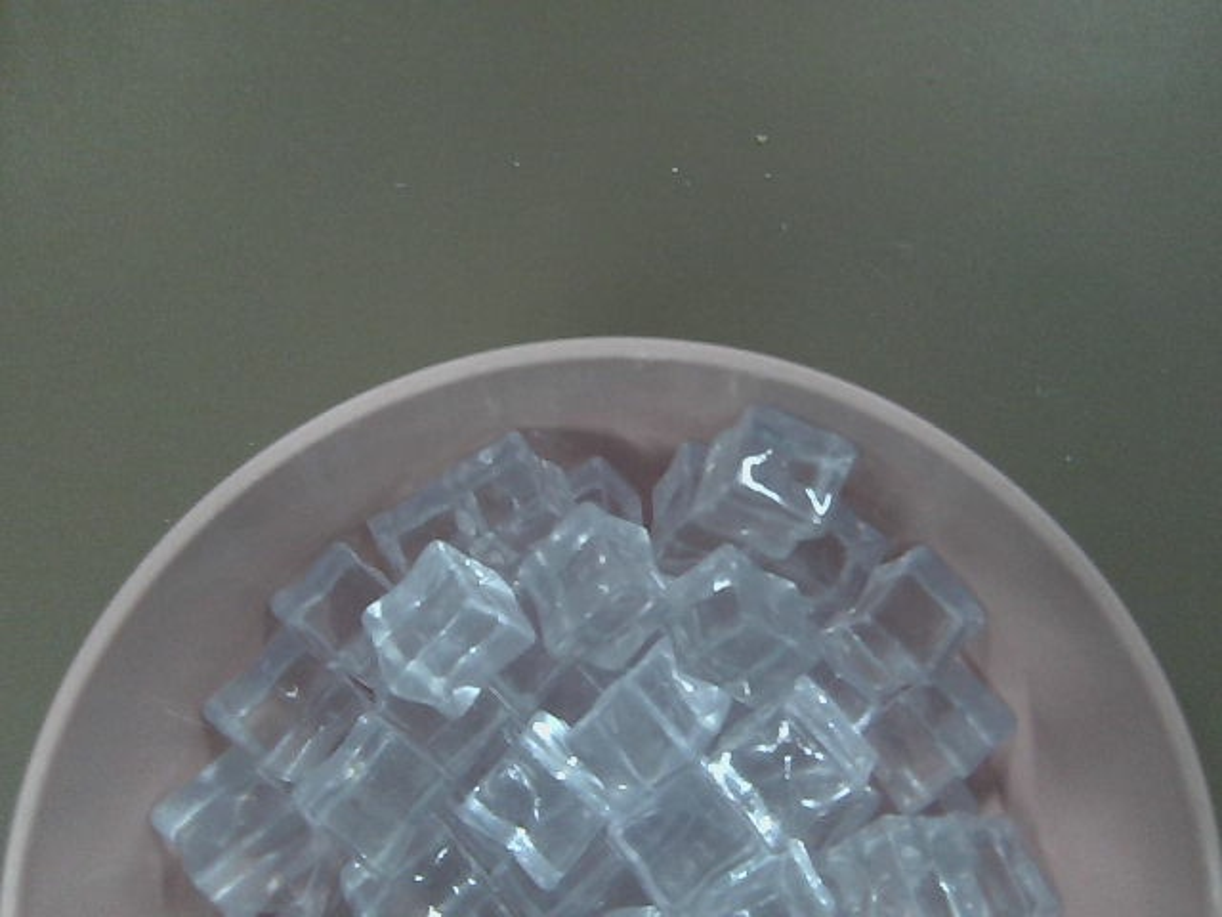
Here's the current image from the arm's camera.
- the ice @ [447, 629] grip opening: 0.03m.
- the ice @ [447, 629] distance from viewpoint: 0.18m.
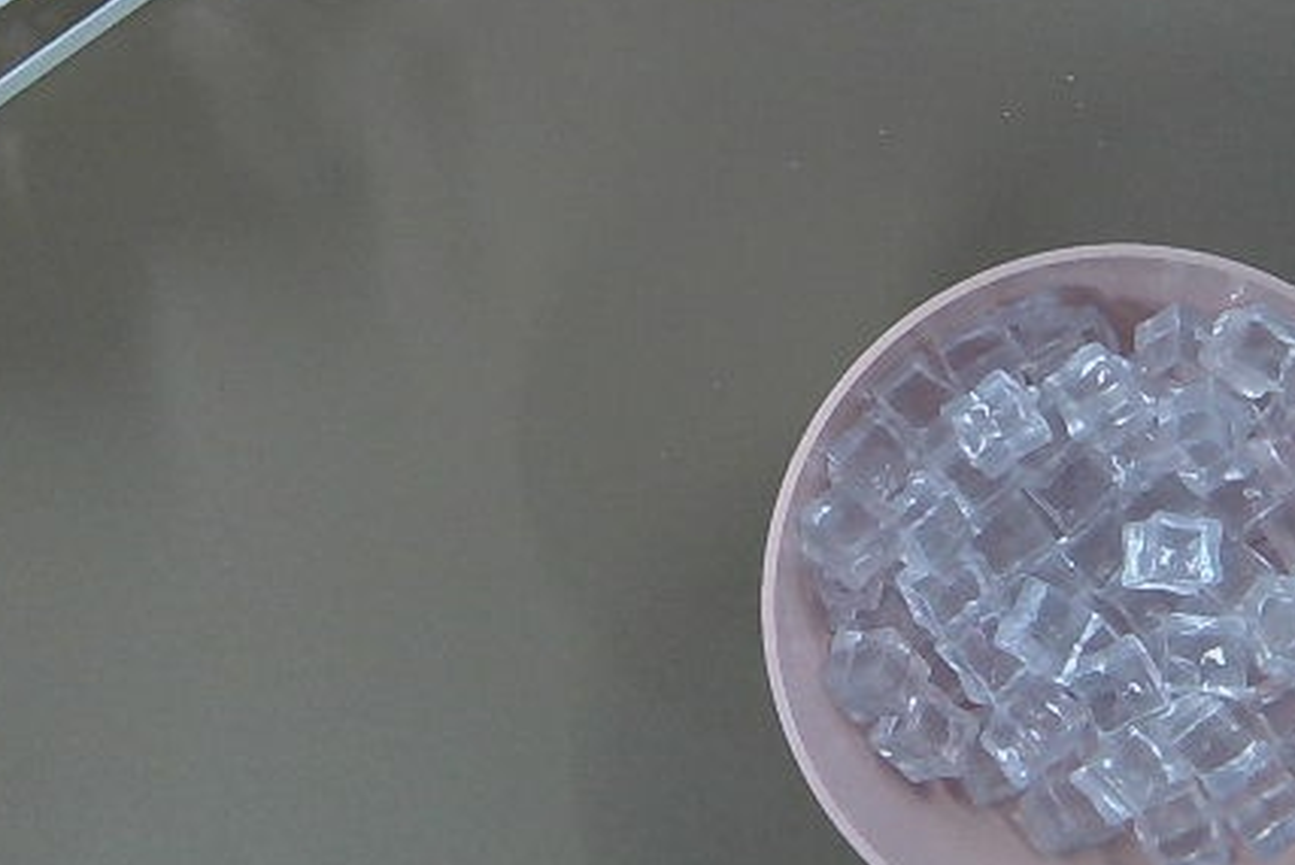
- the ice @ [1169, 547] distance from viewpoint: 0.42m.
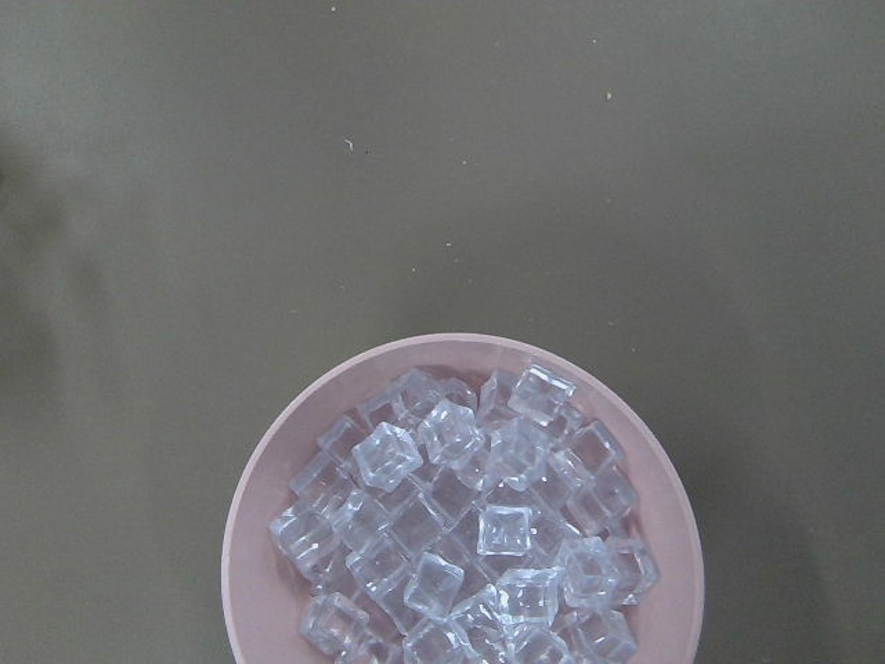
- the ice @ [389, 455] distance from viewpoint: 0.30m.
